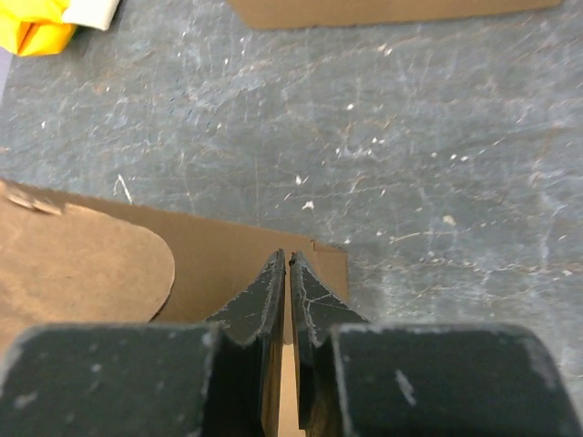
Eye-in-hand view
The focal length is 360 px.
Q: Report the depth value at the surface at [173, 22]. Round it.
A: 41cm
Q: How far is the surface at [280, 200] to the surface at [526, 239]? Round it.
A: 19cm
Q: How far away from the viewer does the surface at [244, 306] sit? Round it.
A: 9cm
